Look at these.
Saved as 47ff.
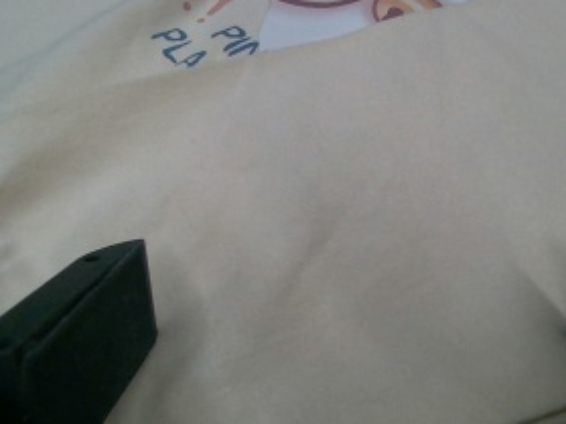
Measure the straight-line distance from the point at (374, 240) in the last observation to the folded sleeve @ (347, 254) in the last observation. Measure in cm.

0.7 centimeters

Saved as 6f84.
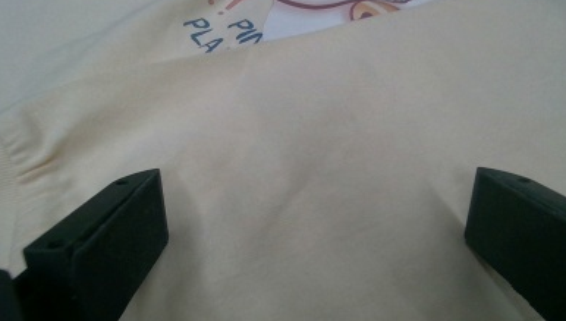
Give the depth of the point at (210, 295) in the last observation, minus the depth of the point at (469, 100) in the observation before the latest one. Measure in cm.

-3.2 centimeters

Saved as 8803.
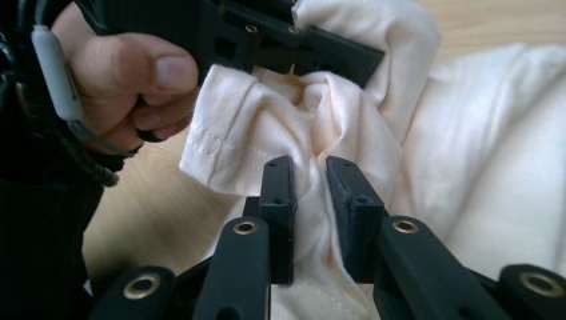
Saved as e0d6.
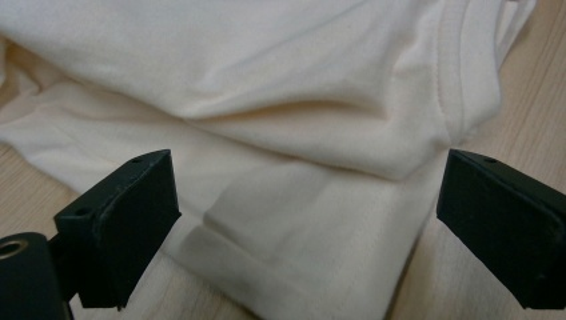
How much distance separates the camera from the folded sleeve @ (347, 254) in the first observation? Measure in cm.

9.4 centimeters

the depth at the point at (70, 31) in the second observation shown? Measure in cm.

16.2 centimeters

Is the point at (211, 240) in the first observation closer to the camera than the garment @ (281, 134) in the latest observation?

yes

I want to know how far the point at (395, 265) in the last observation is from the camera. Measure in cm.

10.4 centimeters

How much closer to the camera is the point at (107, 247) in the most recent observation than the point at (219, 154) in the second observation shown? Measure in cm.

4.0 centimeters

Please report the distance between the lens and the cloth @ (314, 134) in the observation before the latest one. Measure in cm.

11.5 centimeters

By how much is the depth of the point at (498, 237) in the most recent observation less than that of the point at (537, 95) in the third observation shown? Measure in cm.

7.7 centimeters

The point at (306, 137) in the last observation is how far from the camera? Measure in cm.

12.0 centimeters

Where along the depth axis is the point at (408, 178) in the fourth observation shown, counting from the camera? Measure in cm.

11.7 centimeters

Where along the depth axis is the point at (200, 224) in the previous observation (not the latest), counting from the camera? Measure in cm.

24.3 centimeters

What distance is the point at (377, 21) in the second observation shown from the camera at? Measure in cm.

15.6 centimeters

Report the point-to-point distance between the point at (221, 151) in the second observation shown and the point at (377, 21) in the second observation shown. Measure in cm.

10.8 centimeters

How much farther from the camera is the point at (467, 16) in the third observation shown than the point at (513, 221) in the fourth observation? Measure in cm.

15.0 centimeters

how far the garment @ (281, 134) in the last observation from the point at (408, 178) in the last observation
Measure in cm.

5.5 centimeters

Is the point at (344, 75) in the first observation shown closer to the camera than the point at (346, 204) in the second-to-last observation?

no

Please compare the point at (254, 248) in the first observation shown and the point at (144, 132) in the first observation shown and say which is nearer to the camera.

the point at (254, 248) in the first observation shown

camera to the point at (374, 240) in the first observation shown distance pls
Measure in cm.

9.5 centimeters

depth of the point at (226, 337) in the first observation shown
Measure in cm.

8.7 centimeters

